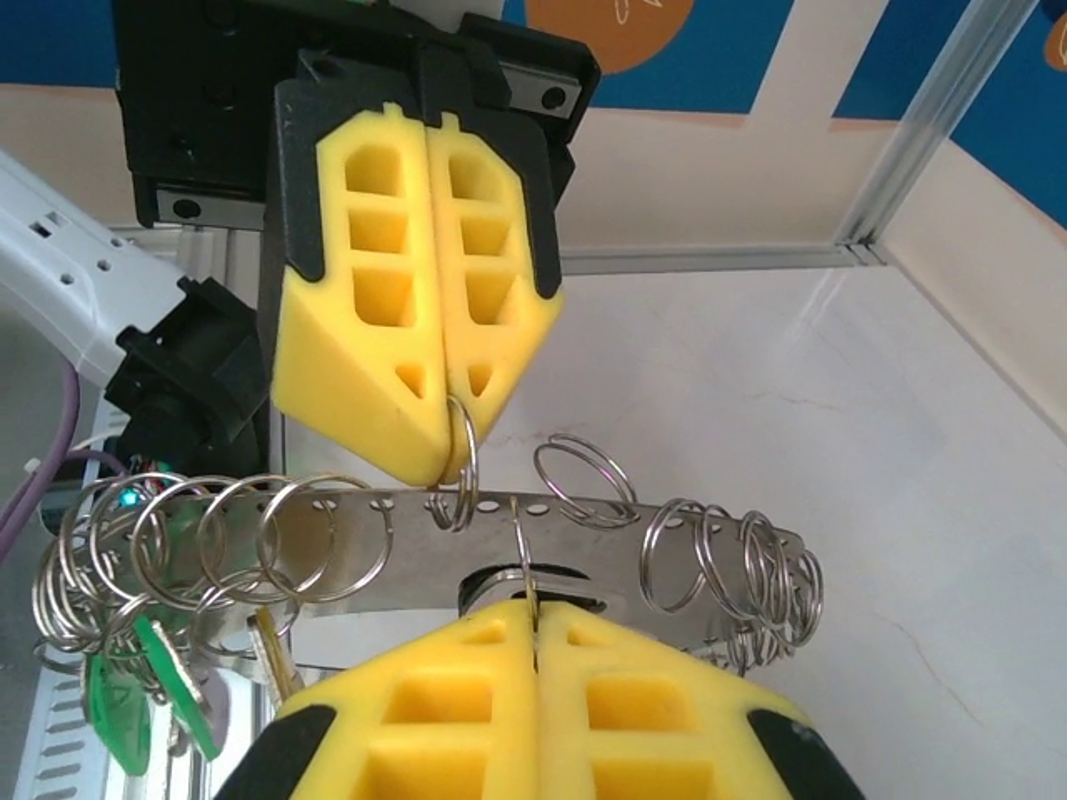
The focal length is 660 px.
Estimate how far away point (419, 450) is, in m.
0.109
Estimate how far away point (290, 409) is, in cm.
12.0
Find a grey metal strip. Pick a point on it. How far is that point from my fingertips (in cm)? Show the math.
Where the fingertips would meet: at (539, 634), depth ≈ 9.4 cm
Grey metal strip: at (917, 145), depth ≈ 77.2 cm
Forward = object depth − fingertip depth = 77.2 − 9.4 = 67.8 cm
Right of the fingertips ≈ 46.0 cm
Down from the fingertips ≈ -33.6 cm
Total distance = √(forward² + right² + down²) = √(67.8² + 46.0² + (-33.6)²) = 88.6 cm
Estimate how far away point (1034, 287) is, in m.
0.678
